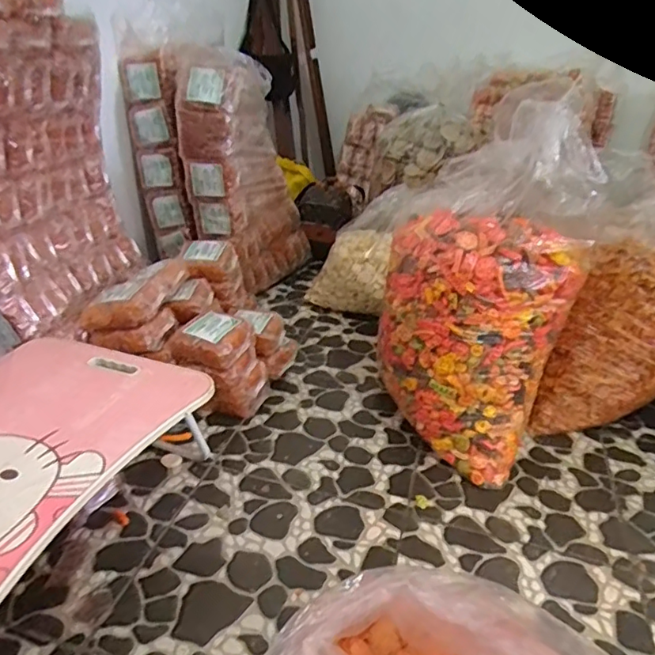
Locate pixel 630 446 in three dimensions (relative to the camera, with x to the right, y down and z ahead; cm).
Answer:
(65.5, 25.8, 117.9)

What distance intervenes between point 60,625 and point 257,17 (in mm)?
1898

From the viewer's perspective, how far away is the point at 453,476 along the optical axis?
1.088m

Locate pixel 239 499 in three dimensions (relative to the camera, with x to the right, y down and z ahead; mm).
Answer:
(-163, 318, 1005)

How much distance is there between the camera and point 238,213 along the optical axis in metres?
1.500

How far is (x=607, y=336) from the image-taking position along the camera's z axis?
3.737ft

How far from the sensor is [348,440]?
3.833ft

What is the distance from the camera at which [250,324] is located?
1183mm

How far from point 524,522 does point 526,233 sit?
0.527m

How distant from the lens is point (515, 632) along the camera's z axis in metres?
0.496

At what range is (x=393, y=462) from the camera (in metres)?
1.117

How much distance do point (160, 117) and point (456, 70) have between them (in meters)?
0.842

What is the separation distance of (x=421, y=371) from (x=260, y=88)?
0.918 m

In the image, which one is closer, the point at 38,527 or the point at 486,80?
the point at 38,527

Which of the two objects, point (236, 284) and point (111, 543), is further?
point (236, 284)

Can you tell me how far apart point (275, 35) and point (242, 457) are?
160.3cm

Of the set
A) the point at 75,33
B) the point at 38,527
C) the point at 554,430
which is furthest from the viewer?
the point at 554,430

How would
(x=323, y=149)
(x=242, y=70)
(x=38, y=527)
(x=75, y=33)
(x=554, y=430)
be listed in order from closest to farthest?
(x=38, y=527), (x=75, y=33), (x=554, y=430), (x=242, y=70), (x=323, y=149)

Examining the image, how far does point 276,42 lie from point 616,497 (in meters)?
1.831

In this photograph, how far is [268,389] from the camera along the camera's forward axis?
4.171ft

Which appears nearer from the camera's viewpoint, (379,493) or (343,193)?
(379,493)

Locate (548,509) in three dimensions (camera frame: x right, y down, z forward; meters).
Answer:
(0.418, 0.345, 1.030)

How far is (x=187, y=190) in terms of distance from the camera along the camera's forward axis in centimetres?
147.6
